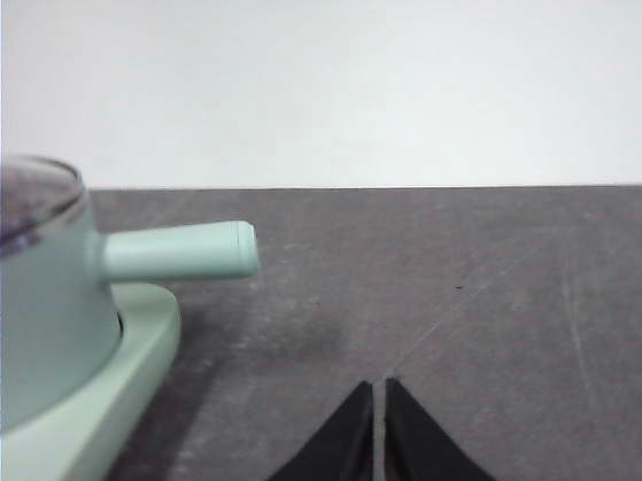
how far to the steamer at (40, 299) from the fingertips Answer: 19.3 cm.
